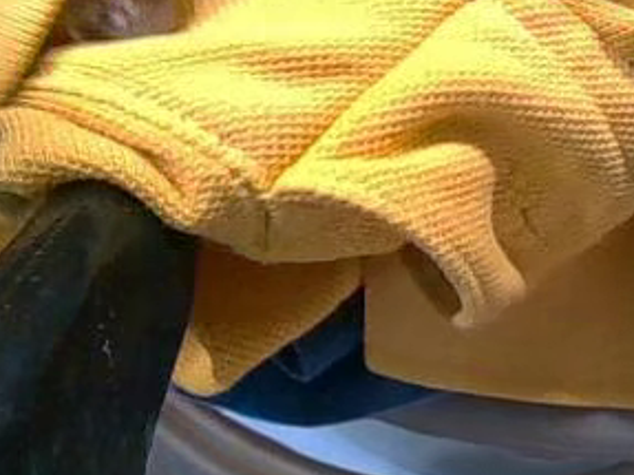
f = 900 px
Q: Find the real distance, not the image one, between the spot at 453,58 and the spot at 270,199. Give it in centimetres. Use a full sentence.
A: A string stretched from the spot at 453,58 to the spot at 270,199 would measure 2.2cm.
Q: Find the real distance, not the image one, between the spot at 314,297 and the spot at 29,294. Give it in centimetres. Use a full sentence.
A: A string stretched from the spot at 314,297 to the spot at 29,294 would measure 4.3cm.
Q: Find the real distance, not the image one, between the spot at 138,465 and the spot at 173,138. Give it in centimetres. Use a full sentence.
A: A string stretched from the spot at 138,465 to the spot at 173,138 would measure 3.0cm.
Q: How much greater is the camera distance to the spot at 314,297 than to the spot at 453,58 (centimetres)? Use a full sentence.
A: In this image, the spot at 314,297 is behind the spot at 453,58 by roughly 2.5cm.
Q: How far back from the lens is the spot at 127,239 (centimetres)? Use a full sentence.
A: From the lens, the spot at 127,239 is about 8.0cm away.
